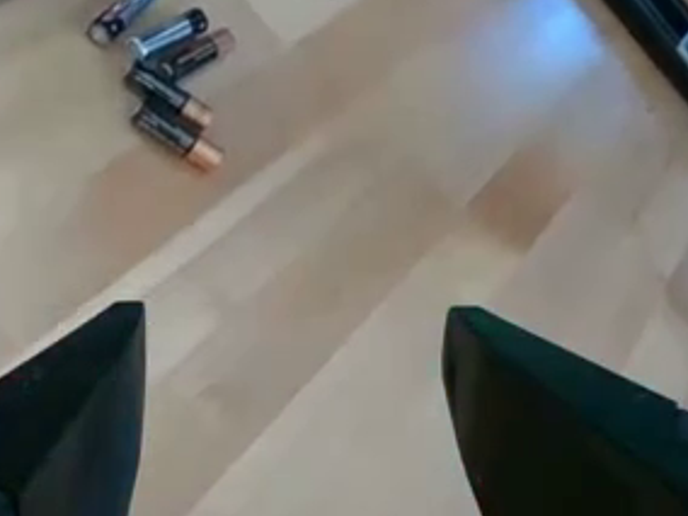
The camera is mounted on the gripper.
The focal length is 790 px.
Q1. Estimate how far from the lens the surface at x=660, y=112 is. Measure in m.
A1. Somewhere near 0.676 m.

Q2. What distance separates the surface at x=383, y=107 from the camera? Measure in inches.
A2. 19.2 in or so.

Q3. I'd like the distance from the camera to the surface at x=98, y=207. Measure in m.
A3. It's about 0.347 m away.

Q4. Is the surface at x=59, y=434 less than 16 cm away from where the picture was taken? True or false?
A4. True

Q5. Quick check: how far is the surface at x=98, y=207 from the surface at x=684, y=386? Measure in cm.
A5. About 40.6 cm.

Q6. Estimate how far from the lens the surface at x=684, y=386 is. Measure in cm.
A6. About 56.1 cm.

